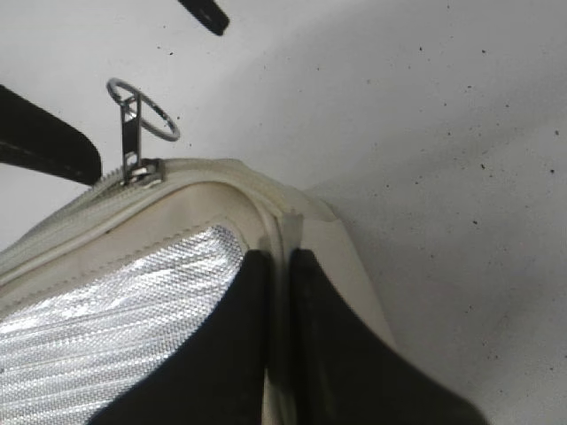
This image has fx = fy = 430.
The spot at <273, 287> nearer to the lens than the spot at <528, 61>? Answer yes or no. yes
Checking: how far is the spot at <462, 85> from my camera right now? 201 mm
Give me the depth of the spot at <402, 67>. 211 mm
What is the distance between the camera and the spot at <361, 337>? 78 mm
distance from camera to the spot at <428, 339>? 200 mm
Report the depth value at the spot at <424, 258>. 203 mm
